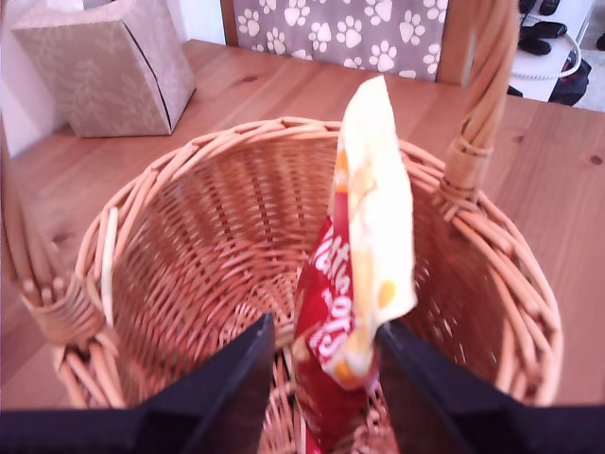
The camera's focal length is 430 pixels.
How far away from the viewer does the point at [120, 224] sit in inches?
7.8 inches.
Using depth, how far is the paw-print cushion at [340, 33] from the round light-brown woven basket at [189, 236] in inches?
13.7 inches.
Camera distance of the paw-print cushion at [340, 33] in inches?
19.4 inches.
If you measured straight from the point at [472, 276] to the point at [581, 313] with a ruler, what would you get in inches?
5.4 inches.
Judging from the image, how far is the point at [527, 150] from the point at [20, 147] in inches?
20.3 inches.
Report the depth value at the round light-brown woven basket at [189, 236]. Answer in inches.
10.1 inches.
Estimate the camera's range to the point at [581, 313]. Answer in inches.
10.5 inches.
